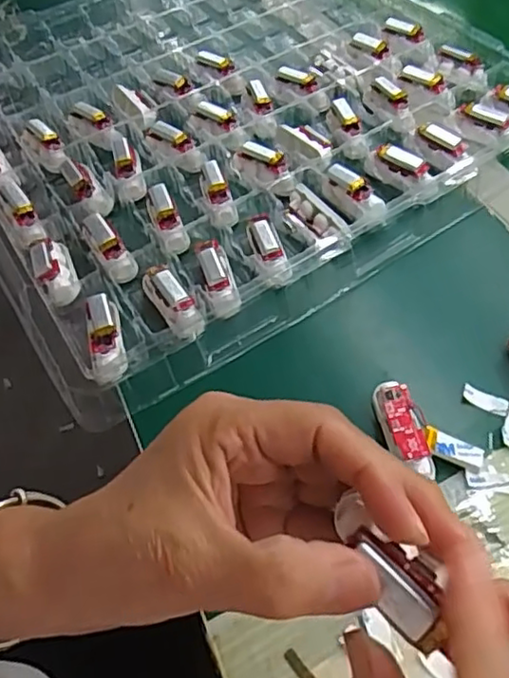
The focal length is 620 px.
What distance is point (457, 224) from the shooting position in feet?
1.490

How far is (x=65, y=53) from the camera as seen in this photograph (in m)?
0.599

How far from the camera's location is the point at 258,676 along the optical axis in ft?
1.027

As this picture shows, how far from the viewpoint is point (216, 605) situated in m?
0.199

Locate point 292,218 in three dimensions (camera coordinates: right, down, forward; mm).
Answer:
(28, -90, 454)

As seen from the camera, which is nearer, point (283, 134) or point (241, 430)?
point (241, 430)

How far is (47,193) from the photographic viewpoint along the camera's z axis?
1.635 feet

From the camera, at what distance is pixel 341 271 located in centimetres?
42.9

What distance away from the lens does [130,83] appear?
0.575 meters

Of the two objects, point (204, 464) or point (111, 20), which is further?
point (111, 20)

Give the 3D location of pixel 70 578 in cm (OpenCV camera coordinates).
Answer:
(-6.1, 7.9, 22.2)

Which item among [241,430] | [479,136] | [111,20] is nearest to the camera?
[241,430]

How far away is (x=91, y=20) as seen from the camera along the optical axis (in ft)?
2.133

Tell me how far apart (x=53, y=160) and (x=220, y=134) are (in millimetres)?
143

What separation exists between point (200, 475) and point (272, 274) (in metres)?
0.219

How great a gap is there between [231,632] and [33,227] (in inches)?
12.00

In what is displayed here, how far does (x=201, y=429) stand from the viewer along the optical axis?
0.221 metres

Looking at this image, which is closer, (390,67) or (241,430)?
(241,430)

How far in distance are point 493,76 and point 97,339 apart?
41.0 centimetres

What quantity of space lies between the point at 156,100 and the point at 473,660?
0.500 metres

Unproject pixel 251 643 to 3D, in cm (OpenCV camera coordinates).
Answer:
(-0.1, 14.3, 32.1)

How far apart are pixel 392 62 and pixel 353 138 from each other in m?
0.110

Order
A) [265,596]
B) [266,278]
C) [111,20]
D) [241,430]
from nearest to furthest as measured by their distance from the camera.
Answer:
[265,596], [241,430], [266,278], [111,20]
